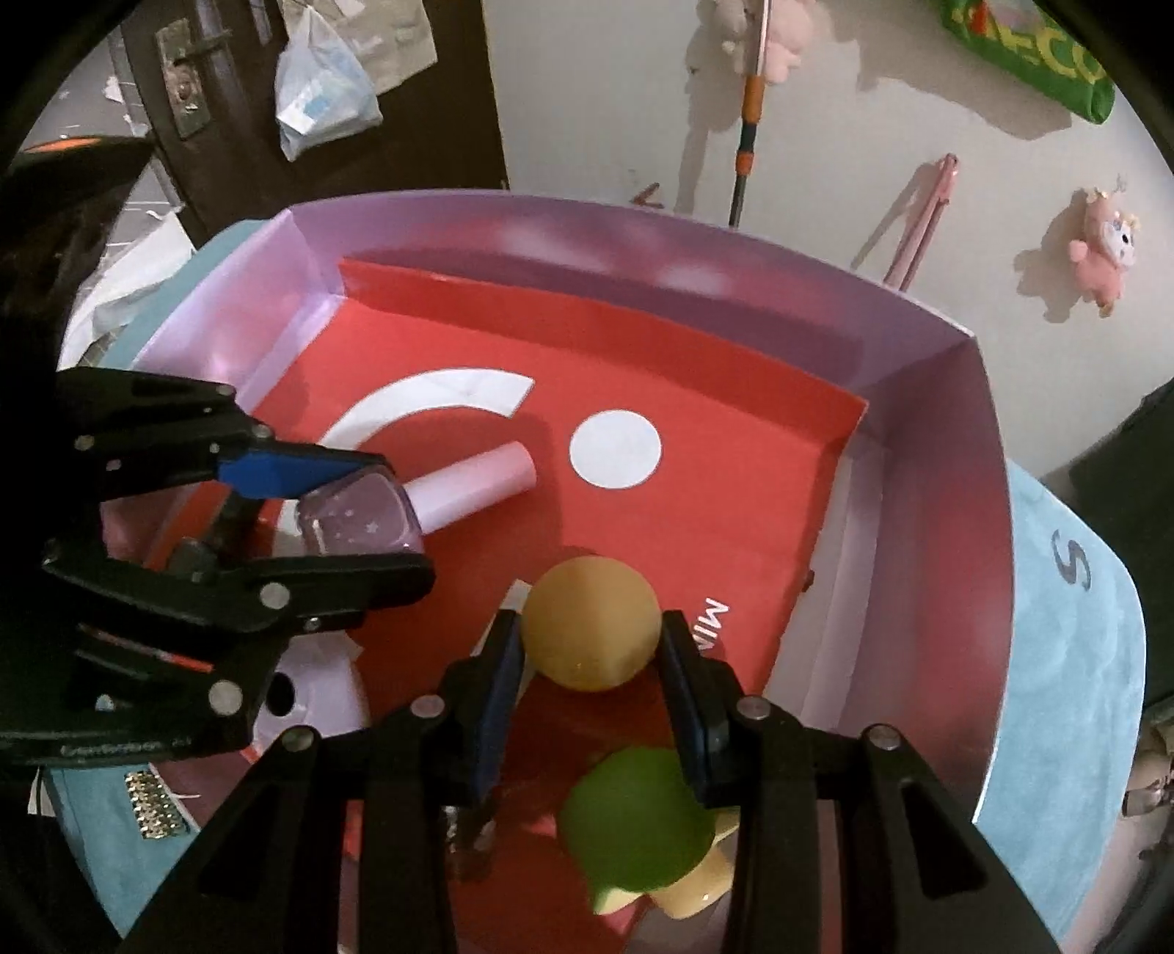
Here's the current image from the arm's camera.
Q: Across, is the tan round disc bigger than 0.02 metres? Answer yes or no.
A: yes
